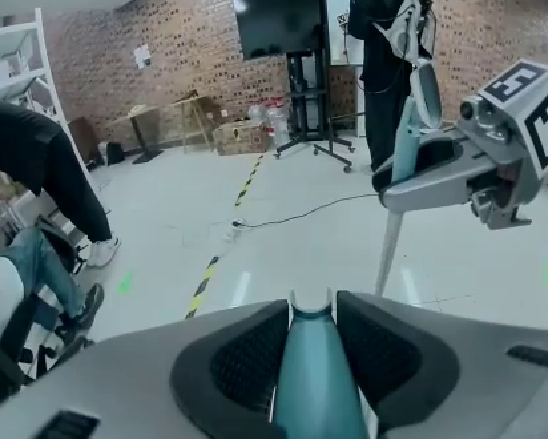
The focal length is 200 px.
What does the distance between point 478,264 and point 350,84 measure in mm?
2400

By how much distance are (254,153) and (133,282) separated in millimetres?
1730

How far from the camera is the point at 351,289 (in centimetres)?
82.3

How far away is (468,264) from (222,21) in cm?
339.2

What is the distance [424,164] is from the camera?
173 millimetres

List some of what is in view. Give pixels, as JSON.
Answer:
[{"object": "teal handle", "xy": [317, 407]}, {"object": "pale pole", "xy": [387, 252]}]

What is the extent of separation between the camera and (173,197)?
1803 mm

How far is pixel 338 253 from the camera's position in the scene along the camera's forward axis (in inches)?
38.99

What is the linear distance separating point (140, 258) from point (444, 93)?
3751 millimetres

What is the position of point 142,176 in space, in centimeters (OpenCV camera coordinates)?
(-172.5, -52.3, 244.0)

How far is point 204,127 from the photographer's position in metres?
2.741

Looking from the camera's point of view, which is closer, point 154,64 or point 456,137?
point 456,137

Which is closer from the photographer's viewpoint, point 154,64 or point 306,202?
point 306,202

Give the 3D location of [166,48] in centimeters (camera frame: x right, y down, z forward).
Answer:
(-163.2, -233.3, 217.6)

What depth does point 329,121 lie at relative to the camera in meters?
1.558

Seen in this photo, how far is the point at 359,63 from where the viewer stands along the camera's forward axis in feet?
3.832

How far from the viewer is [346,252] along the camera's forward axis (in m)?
0.983

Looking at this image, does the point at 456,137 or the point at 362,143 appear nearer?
the point at 456,137
